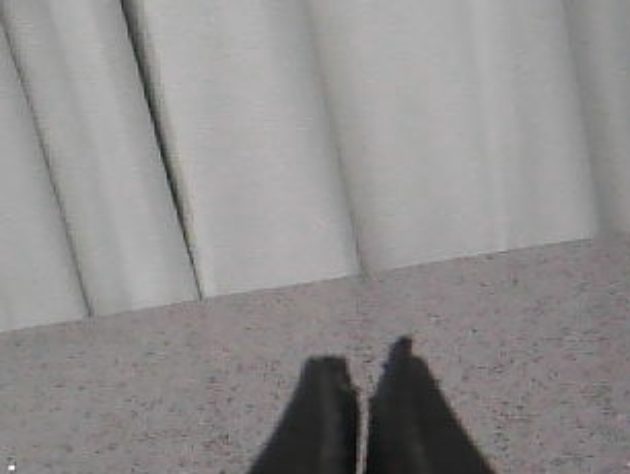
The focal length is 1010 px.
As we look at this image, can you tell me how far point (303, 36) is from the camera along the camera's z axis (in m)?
0.62

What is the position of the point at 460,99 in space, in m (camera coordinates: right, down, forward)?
(0.092, -0.086, 0.631)

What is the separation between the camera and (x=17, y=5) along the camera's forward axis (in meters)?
0.62

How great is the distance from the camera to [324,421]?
0.10m

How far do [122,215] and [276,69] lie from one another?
135 mm

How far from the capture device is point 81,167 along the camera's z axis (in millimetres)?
644

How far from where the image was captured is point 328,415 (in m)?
0.10

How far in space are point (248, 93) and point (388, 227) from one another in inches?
5.23

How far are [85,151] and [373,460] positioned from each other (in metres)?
0.56

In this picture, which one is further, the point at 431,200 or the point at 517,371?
the point at 431,200

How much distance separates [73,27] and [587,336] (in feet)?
1.13

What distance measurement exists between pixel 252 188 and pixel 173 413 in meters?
0.16

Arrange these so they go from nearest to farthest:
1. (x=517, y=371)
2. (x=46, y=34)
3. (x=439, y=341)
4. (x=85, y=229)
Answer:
(x=517, y=371) → (x=439, y=341) → (x=46, y=34) → (x=85, y=229)

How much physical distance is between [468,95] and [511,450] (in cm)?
25.7

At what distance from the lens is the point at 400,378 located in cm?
10.8

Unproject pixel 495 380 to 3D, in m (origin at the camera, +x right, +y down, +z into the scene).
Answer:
(0.089, 0.070, 0.504)

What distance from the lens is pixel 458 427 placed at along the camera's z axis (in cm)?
9.9

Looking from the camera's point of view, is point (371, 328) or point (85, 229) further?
point (85, 229)

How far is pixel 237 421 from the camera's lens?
0.51 m

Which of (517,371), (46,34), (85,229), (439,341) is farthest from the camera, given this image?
(85,229)

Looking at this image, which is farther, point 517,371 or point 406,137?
point 406,137

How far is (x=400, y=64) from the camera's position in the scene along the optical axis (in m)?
0.64

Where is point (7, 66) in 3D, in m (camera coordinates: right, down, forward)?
(-0.188, -0.104, 0.624)
